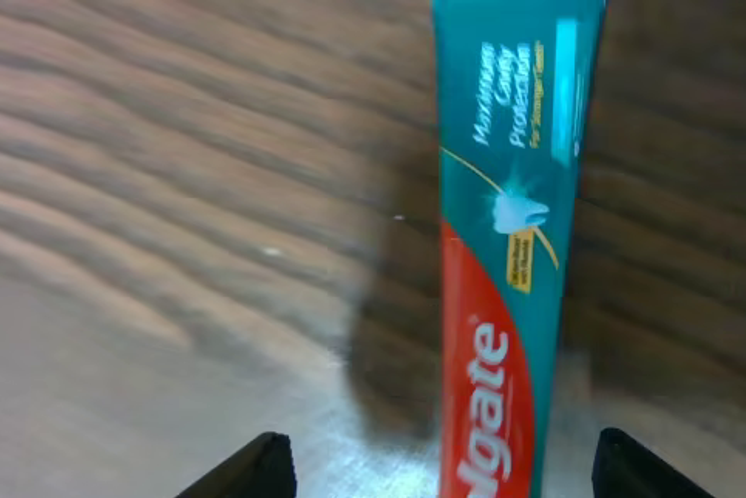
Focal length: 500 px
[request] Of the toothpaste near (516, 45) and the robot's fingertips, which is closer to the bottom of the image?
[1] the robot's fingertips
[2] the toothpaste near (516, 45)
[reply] [1]
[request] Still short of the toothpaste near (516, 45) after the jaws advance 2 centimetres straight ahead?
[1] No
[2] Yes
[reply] [2]
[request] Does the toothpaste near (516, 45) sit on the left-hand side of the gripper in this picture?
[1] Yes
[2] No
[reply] [2]
